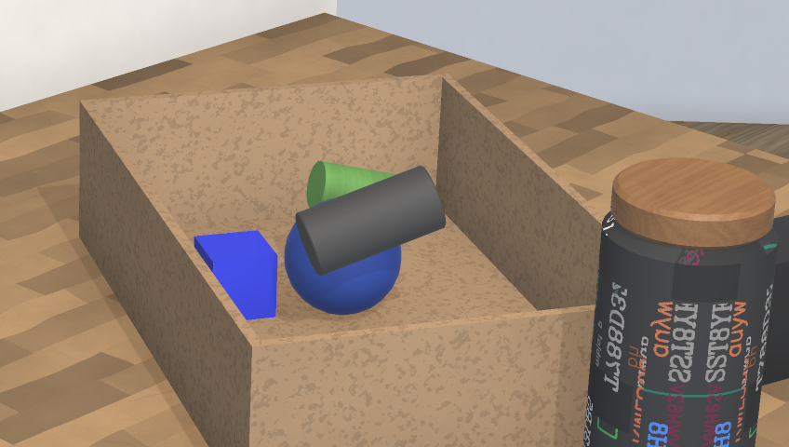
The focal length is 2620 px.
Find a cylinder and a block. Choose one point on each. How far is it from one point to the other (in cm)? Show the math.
Cylinder: at (370, 220), depth ≈ 121.5 cm
Block: at (243, 270), depth ≈ 125.3 cm
Offset across the image ≈ 6.6 cm
Depth offset = 125.3 − 121.5 = 3.8 cm
Straight-line distance = √(offset across the image² + depth offset²) = √(6.6² + 3.8²) = 7.6 cm
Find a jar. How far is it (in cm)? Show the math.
Location: (681, 306)
Edge pixels: (595, 298), (769, 313)
Apparent span = √((769 − 595)² + (313 − 298)²) = 175 px
True span ≈ 7.1 cm
Depth = focal length × true span / apparent span = 2620 × 7.1 / 175 = 106.3 cm
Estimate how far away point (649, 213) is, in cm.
104.5
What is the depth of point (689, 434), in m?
1.072
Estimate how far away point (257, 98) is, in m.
1.355
